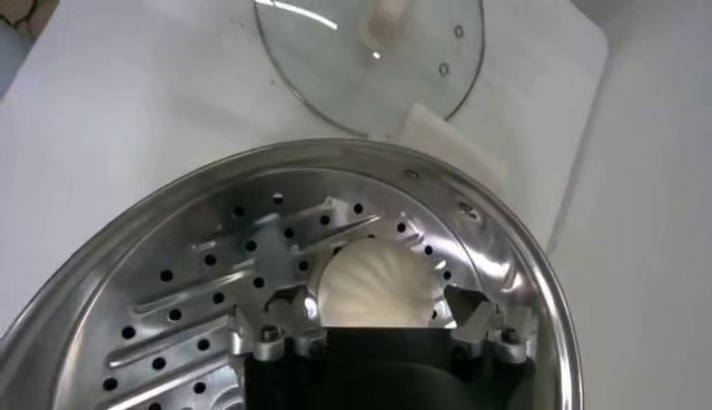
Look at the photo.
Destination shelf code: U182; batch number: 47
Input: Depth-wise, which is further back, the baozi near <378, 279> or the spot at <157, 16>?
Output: My answer is the spot at <157, 16>.
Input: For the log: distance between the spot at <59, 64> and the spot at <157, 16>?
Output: Looks like 94 millimetres.
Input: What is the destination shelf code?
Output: U182
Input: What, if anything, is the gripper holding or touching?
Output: A pale bun is between its jaws, though contact is unclear.
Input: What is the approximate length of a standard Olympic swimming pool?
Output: 50 metres
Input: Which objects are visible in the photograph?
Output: The photograph shows a perforated metal steamer, a pale pleated bun, a glass lid, a white surface and part of a gripper.
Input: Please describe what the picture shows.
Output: A robotic gripper is positioned at a pale pleated bun in a shiny perforated metal steamer, with a glass lid lying nearby on a white surface.
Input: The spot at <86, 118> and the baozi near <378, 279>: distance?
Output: Close to 296 millimetres.
